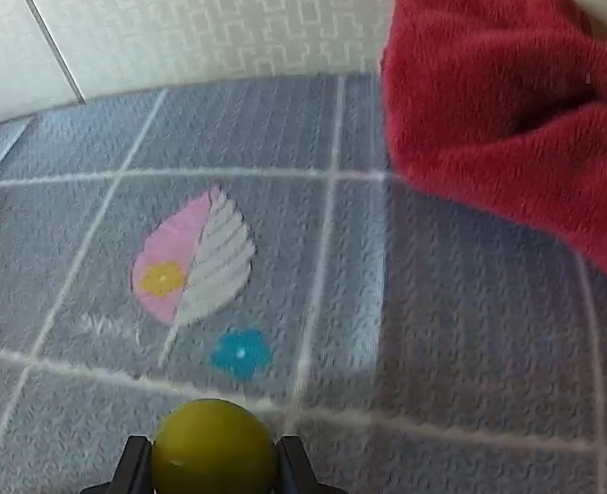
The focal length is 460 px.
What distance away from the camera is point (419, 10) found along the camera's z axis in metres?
0.169

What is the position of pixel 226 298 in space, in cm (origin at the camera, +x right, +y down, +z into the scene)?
(-2.7, 1.8, 15.9)

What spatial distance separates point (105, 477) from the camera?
0.119m

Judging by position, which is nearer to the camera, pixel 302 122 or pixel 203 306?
pixel 203 306

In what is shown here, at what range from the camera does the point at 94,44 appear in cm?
24.9

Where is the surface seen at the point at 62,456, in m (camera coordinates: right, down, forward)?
(-0.079, 0.068, 0.124)

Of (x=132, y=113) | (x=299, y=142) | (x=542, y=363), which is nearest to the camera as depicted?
(x=542, y=363)

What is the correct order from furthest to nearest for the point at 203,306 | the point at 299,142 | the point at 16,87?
the point at 16,87
the point at 299,142
the point at 203,306

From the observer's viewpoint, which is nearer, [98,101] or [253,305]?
[253,305]

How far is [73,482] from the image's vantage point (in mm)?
118

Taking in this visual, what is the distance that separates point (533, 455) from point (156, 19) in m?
0.276

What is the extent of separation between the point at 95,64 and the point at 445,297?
0.826 feet

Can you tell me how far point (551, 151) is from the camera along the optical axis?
0.450ft

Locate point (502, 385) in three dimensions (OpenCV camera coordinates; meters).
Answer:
(0.065, 0.040, 0.131)

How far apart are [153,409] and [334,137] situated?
14.5cm

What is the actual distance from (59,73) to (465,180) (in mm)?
263

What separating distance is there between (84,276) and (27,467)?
0.082m

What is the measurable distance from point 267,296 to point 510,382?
0.289 ft

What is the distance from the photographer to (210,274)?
0.548 ft

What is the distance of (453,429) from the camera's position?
0.124 metres

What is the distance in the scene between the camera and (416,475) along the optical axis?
0.115 metres

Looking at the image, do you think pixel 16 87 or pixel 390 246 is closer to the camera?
pixel 390 246

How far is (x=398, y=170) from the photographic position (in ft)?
0.581
